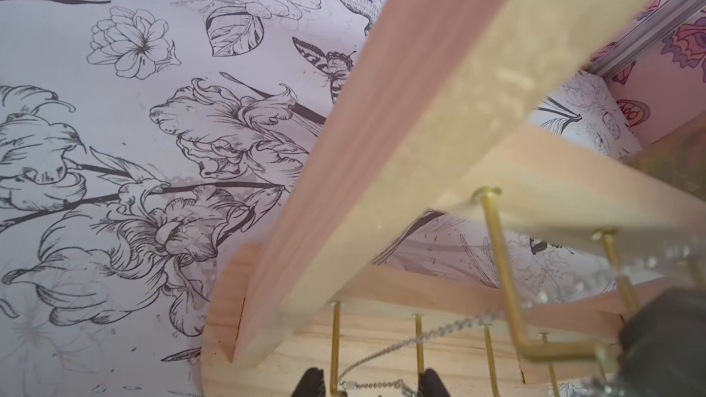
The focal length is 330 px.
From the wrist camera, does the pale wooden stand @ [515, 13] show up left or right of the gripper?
right
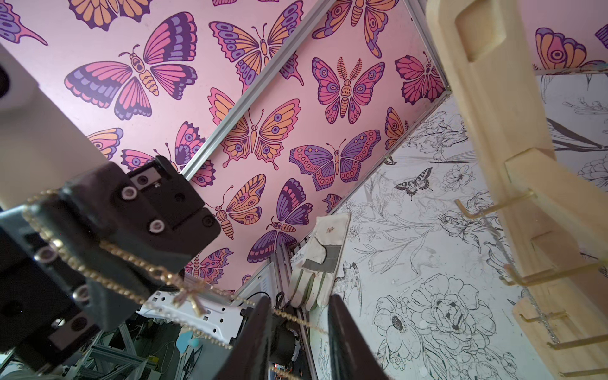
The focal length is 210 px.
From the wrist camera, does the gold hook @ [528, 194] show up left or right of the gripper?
right
